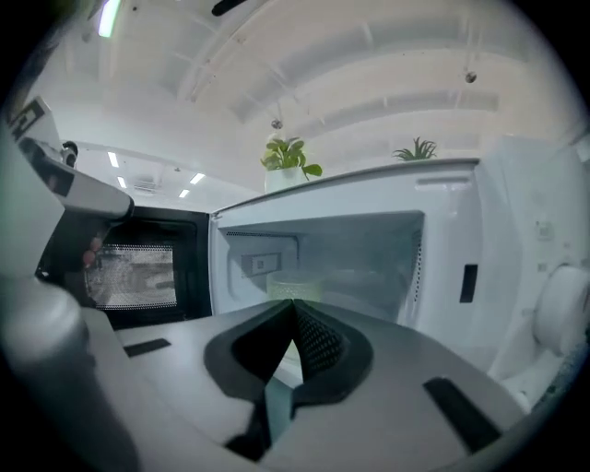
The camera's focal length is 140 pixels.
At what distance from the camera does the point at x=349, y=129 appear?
2.725 m
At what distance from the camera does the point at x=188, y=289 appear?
0.204 m
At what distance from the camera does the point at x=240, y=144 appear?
2.653 m
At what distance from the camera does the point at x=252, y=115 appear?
2.408 m
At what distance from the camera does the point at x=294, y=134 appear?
3.085 m
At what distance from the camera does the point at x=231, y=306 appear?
0.250 m
